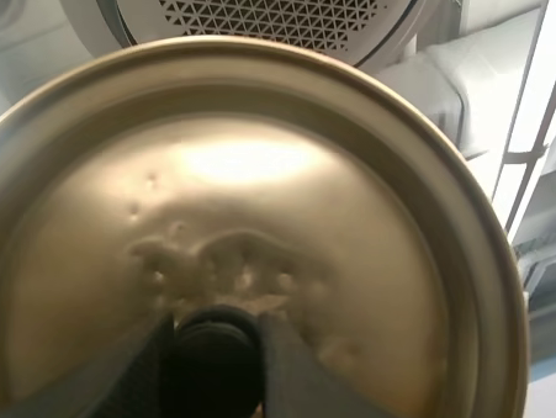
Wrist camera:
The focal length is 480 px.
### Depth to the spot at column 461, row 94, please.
169.7 centimeters.

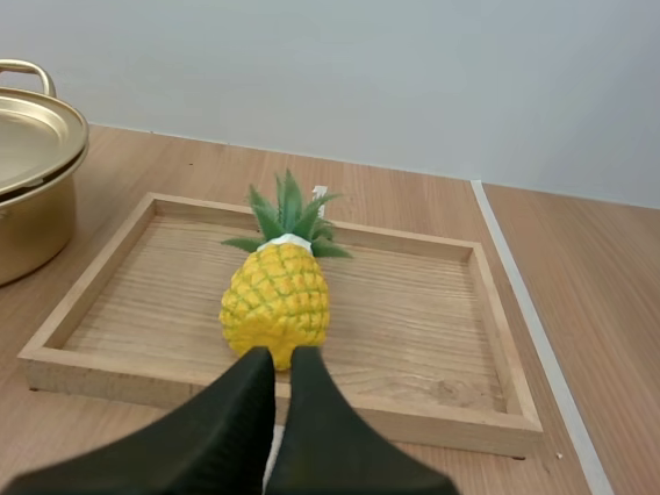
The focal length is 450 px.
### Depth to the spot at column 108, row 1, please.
40.5 centimeters.

